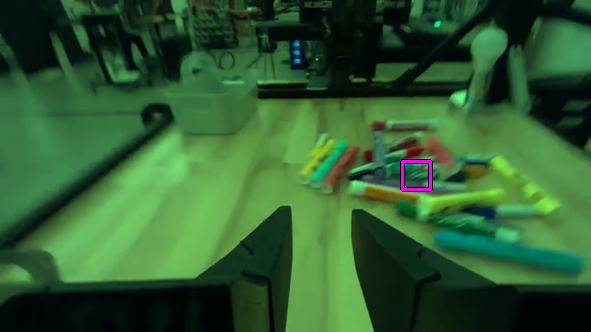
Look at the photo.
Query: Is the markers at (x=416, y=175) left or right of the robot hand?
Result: right
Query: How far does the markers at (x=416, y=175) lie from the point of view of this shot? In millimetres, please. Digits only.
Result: 429
